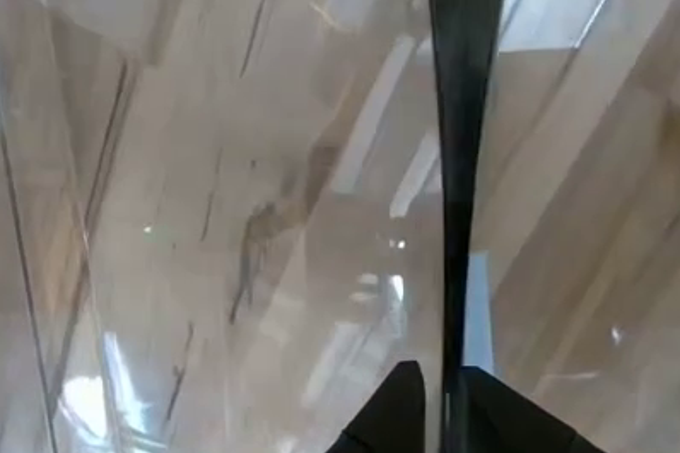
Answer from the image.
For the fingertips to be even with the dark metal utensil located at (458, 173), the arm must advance 2.2 centimetres.
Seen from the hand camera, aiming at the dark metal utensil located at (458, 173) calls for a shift up.
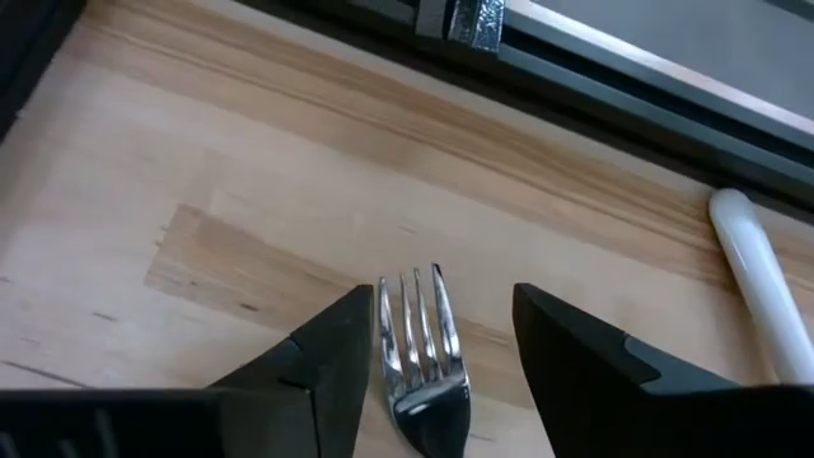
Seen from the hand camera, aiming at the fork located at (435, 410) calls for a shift down.
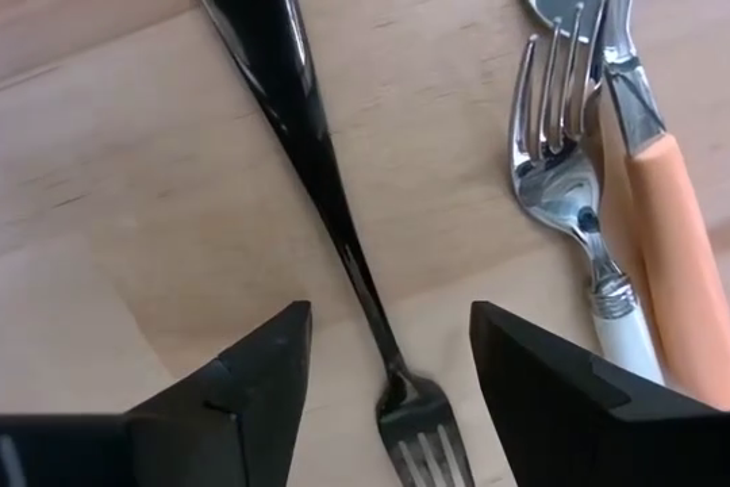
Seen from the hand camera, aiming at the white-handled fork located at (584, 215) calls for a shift up.
